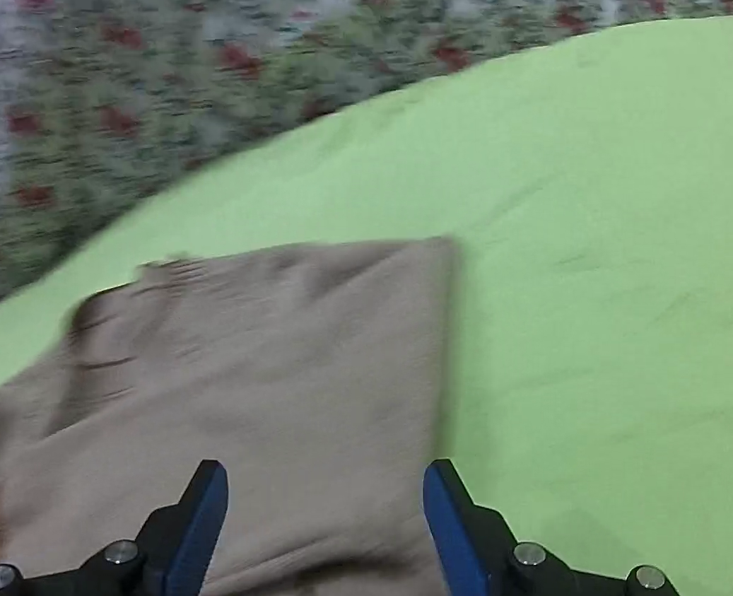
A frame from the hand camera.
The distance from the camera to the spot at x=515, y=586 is seven centimetres.
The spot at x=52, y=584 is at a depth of five centimetres.
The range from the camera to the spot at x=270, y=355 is twenty-four centimetres.
